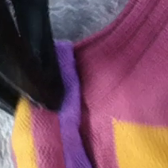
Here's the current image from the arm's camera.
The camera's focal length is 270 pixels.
Looking at this photo, what's the depth of the point at column 162, row 165, in inches? Roughly is fine.
roughly 4 inches
Looking at this photo, what's the depth of the point at column 140, row 154, in inches? Roughly is fine.
roughly 4 inches
Looking at this photo, what's the depth of the point at column 2, row 84, in inches? Roughly is fine.
roughly 4 inches
Looking at this photo, what's the depth of the point at column 26, row 67, in inches? Roughly is fine.
roughly 3 inches
